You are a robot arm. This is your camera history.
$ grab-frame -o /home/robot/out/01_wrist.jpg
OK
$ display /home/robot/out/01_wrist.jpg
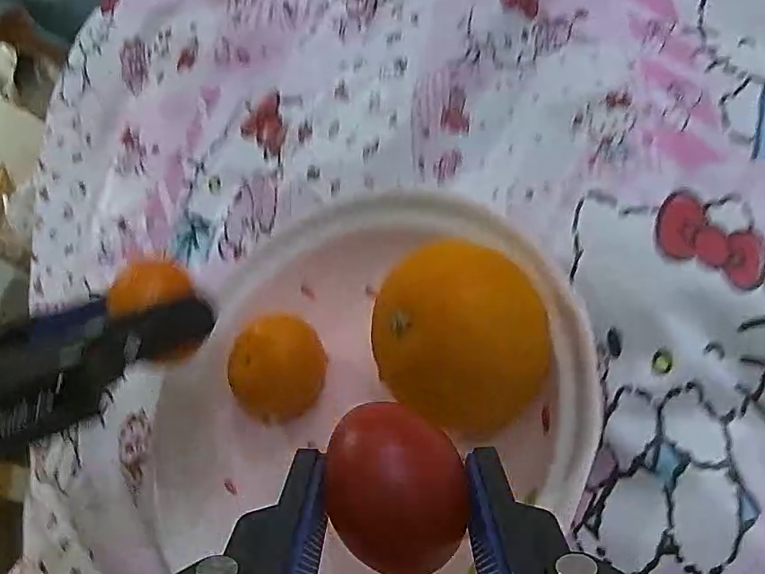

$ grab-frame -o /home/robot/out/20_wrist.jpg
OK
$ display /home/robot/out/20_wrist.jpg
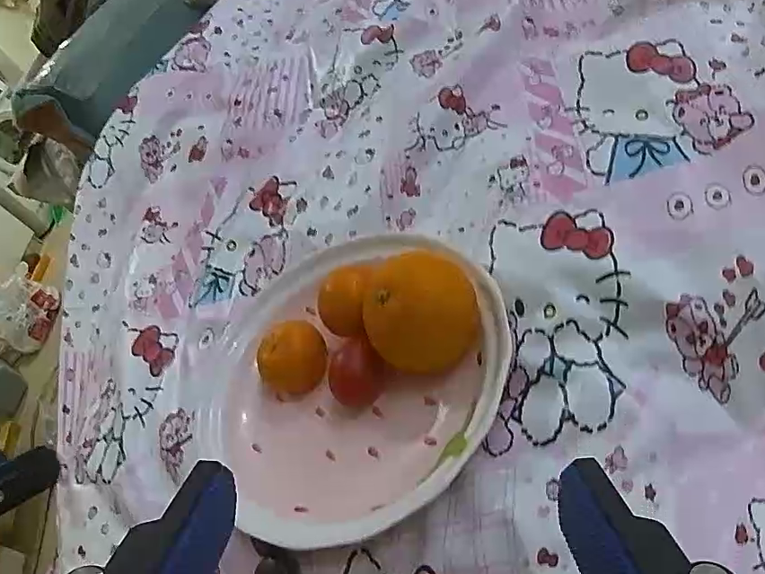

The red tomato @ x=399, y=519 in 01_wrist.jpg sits 10.4cm from the camera.
